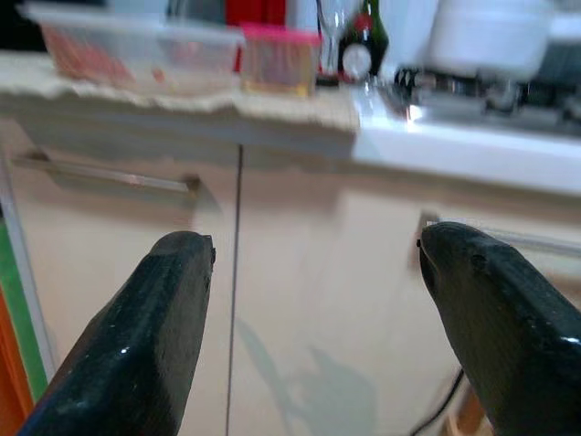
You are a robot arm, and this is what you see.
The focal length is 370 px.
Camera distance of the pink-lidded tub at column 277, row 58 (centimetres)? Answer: 41.5 cm
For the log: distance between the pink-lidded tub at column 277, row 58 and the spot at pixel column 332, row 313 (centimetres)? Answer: 30.2 cm
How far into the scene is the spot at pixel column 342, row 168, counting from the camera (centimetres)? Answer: 36.5 cm
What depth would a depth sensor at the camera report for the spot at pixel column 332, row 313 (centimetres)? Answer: 44.4 cm
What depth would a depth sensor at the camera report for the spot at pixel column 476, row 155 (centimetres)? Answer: 32.7 cm
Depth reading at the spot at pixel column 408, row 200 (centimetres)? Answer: 36.6 cm
